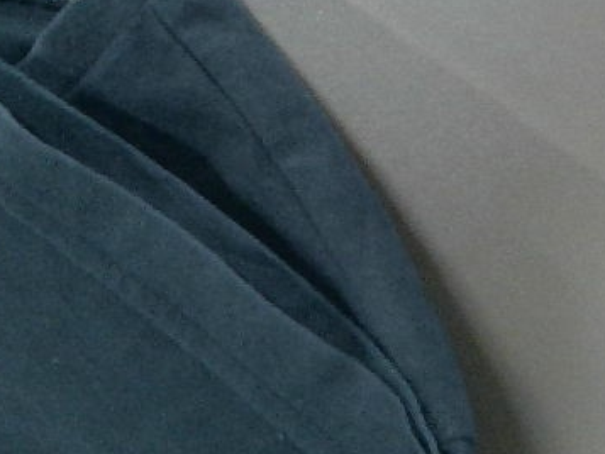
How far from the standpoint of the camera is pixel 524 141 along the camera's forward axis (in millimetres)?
188

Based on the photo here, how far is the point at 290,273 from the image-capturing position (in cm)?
18.2

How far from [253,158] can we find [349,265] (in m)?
0.036

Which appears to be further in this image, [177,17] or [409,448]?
[177,17]

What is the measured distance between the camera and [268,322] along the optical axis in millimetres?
183

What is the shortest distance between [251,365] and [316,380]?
0.053ft

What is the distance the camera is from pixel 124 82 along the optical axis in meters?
0.202

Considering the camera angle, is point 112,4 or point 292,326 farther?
point 112,4

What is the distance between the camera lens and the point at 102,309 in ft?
0.649

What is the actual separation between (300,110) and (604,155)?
75 mm

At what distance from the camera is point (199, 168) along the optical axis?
19.7 centimetres

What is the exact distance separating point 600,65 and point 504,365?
0.078 metres

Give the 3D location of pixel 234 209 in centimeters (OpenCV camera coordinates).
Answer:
(-1.6, -0.4, 19.3)

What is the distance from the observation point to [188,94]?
19.9cm

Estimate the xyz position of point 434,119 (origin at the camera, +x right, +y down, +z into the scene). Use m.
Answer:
(0.033, -0.027, 0.193)

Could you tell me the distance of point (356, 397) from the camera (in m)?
0.175

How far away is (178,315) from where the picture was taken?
0.191 metres

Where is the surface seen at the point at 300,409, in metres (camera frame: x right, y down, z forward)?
(0.000, 0.041, 0.180)

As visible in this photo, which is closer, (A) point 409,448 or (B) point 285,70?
(A) point 409,448

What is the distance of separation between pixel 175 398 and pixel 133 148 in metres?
0.062
